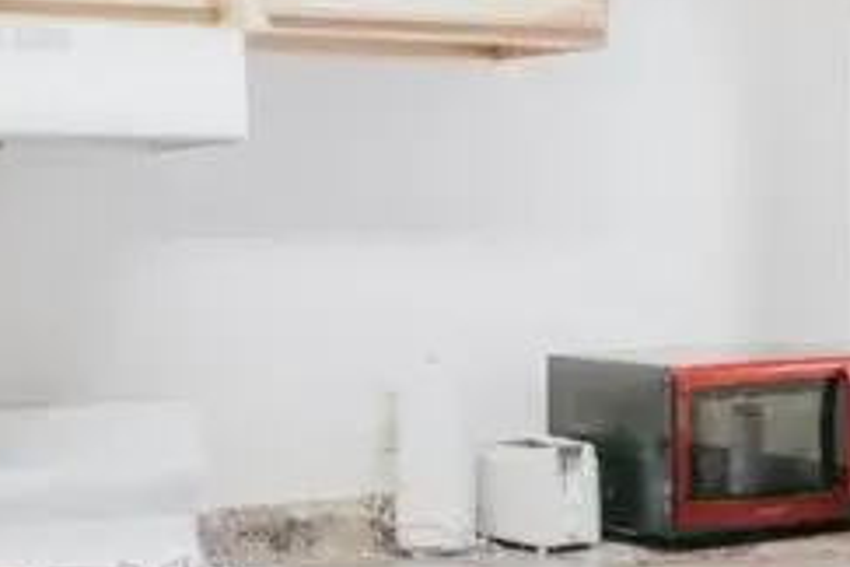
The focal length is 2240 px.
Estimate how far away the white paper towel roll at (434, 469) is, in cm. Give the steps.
Endpoints: (429, 358), (435, 555)
True span ≈ 30.8 cm
Span in pixels = √((435 - 429)² + (555 - 358)²) = 197 px
Distance = focal length · true span / span in pixels = 2240 · 30.8 / 197 = 350.2 cm
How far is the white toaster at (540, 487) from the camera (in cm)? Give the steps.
Endpoints: (478, 494), (600, 494)
True span ≈ 18.9 cm
Span in pixels = 600 - 478 = 122 px
Distance = focal length · true span / span in pixels = 2240 · 18.9 / 122 = 347.0 cm
